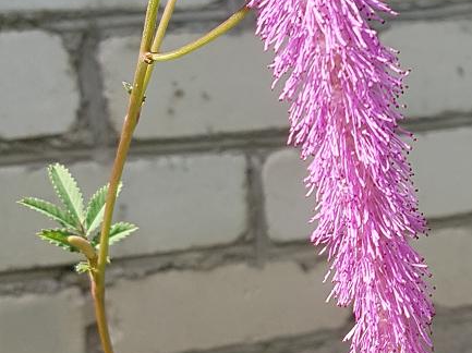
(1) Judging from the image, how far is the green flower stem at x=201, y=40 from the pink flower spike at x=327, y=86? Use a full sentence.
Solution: The straight-line distance between the green flower stem at x=201, y=40 and the pink flower spike at x=327, y=86 is 0.043 m.
